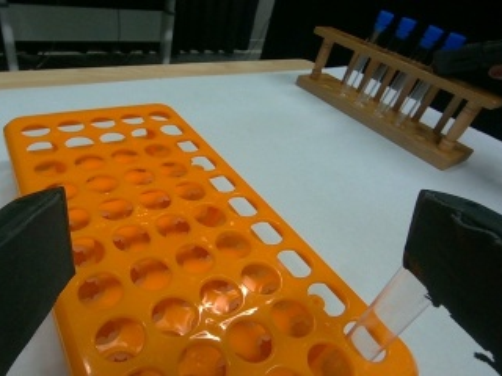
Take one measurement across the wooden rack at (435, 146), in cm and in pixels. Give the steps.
Physical span ≈ 21.6 cm
Opposite edges: (315, 67), (465, 131)
Apparent span = √((465 − 315)² + (131 − 67)²) = 163 px
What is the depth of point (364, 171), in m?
0.35
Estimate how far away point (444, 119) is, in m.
0.42
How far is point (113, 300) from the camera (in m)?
0.14
